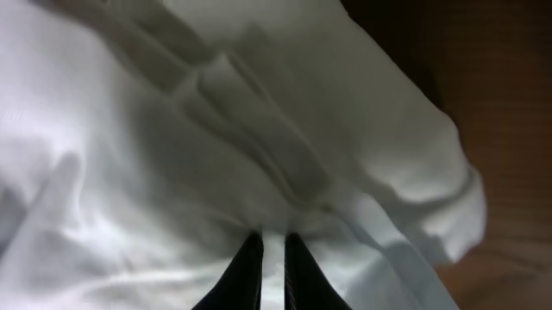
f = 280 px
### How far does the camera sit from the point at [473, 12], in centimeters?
Looks like 11.1 cm.

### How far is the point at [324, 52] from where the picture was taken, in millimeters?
Somewhere near 114 mm.

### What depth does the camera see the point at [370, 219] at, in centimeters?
The point at [370, 219] sits about 12.6 cm away.

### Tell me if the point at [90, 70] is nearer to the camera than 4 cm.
No.

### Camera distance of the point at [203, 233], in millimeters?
Close to 121 mm.

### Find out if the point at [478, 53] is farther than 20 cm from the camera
No.

